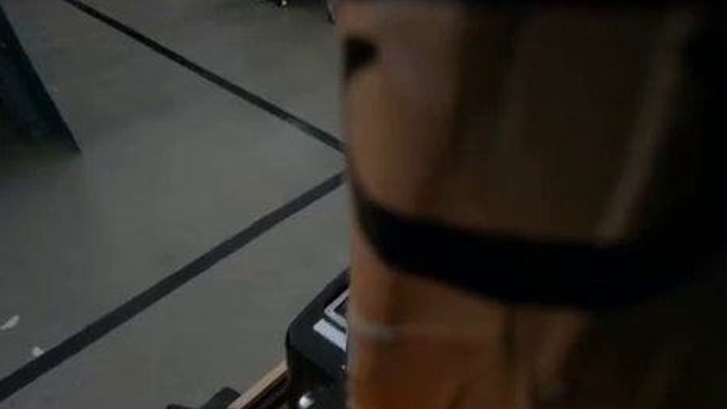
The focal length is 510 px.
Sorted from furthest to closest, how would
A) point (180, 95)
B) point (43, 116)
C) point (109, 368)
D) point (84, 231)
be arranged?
point (180, 95) > point (43, 116) > point (84, 231) > point (109, 368)

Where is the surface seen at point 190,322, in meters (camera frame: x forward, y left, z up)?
(1.650, 0.554, -0.382)

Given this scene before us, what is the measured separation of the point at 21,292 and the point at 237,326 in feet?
2.505

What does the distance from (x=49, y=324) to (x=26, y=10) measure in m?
3.012

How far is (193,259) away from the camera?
1.875 meters

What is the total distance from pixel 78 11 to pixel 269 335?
10.581 feet

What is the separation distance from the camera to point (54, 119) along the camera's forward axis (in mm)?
2432

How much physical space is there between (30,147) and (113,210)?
70.8 cm

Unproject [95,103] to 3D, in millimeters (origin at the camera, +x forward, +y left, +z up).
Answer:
(2772, 1395, 525)

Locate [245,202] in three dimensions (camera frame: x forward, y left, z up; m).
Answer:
(2.131, 0.479, 0.004)

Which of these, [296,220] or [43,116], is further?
[43,116]

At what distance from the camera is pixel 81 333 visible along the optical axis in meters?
1.617

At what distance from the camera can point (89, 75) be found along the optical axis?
300.8 centimetres

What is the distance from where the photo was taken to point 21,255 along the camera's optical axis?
6.222 ft

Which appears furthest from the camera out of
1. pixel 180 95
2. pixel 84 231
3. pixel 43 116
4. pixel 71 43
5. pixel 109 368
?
pixel 71 43

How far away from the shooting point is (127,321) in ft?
5.426

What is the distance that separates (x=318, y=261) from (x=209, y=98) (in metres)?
1.382

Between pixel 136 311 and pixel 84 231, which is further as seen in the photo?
pixel 84 231

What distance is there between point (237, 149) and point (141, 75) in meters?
1.011

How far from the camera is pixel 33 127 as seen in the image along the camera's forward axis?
2.425m

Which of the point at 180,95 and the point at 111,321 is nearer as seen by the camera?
the point at 111,321

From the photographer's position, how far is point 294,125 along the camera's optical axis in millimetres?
2601

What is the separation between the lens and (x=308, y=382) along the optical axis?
455mm
